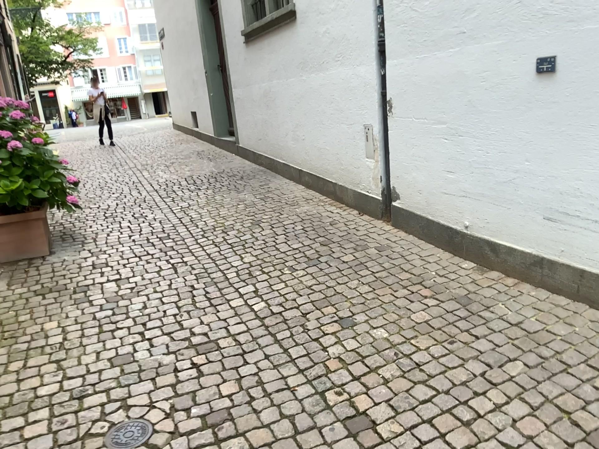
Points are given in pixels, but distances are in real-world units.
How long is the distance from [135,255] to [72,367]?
1.64 metres

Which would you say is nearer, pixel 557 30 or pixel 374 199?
pixel 557 30

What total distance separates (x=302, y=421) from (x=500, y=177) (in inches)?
71.8

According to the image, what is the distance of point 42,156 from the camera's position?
4.14 meters

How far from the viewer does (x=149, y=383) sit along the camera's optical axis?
2.35m

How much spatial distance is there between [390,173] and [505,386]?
2.22 metres

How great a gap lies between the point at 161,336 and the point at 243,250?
133 cm

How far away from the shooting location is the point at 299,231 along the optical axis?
13.9 ft

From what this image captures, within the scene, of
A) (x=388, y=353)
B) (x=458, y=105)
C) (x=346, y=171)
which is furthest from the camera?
(x=346, y=171)

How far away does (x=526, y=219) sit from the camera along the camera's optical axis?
110 inches

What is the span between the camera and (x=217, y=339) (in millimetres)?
2721

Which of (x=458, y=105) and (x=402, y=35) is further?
(x=402, y=35)

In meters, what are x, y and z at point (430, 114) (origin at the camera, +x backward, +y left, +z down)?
(-3.38, -0.93, -0.75)

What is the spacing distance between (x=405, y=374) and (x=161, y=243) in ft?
8.87

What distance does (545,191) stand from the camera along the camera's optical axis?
2652 mm

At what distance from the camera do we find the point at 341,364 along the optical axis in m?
2.37

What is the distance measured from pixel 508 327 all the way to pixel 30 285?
319 centimetres

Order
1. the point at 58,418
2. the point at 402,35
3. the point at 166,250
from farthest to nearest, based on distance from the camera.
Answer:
the point at 166,250 → the point at 402,35 → the point at 58,418

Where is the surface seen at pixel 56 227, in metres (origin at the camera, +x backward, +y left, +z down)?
(-4.95, 2.38, 0.02)

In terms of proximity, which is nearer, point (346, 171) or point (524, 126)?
point (524, 126)

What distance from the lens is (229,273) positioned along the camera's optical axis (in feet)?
11.7

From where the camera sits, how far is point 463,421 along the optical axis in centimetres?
193

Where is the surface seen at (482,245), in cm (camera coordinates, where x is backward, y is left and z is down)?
(-315, -119, 13)
